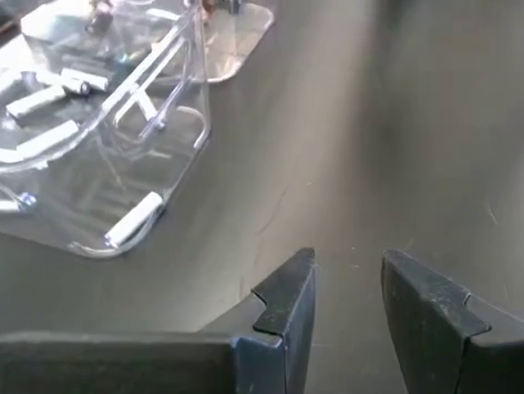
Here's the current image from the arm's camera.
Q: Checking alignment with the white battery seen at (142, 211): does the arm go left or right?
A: left
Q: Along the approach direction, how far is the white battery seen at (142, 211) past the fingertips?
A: roughly 13.3 cm
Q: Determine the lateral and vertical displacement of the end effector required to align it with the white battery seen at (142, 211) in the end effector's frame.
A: 13.0 cm left, 3.4 cm down
